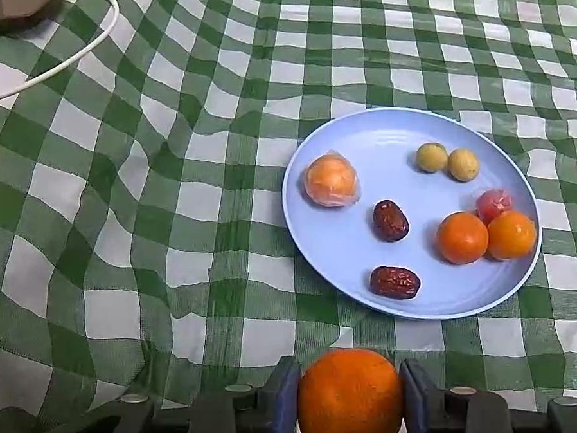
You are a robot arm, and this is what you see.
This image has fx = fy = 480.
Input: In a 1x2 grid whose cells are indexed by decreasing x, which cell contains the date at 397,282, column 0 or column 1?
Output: Column 0
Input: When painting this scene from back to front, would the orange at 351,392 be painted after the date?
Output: Yes
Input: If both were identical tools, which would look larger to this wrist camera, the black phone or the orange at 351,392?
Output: The orange
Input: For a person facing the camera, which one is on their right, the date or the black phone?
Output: The black phone
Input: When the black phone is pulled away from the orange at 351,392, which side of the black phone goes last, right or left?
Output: Right
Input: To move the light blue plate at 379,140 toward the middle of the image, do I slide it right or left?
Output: Left
